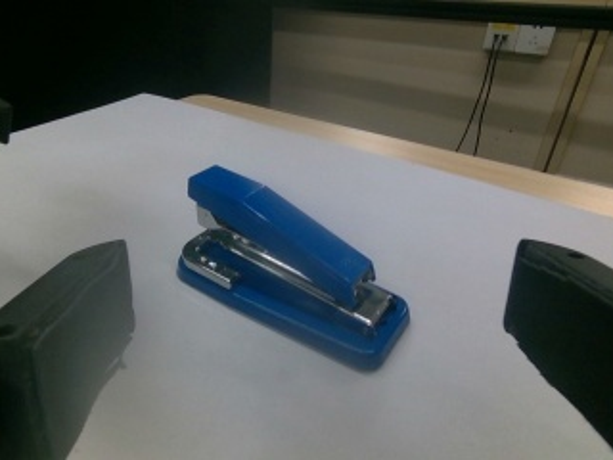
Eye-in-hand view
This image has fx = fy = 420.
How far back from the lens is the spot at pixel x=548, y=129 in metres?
1.292
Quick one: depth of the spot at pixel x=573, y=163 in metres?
1.308
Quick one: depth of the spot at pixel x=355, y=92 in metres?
1.513
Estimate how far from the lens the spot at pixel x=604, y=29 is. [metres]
0.852
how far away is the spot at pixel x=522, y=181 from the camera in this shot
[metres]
0.408
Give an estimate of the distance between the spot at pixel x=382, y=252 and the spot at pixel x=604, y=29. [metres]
0.890
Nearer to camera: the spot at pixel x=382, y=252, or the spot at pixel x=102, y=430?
spot at pixel x=102, y=430
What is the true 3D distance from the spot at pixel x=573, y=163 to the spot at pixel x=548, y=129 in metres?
0.132
